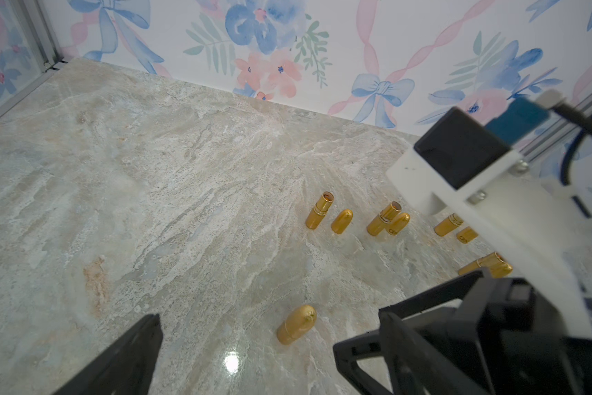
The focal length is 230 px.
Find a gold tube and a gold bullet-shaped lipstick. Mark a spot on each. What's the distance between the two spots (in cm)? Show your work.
Gold tube: pixel (318, 212), depth ≈ 30.8 cm
Gold bullet-shaped lipstick: pixel (343, 218), depth ≈ 32.2 cm
Gap in the image plane ≈ 3.9 cm
Depth gap = 32.2 − 30.8 = 1.4 cm
Distance = √(gap in the image plane² + depth gap²) = √(3.9² + 1.4²) = 4.1 cm
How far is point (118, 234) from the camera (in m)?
0.26
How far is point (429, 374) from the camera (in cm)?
6.7
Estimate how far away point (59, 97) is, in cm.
37.3
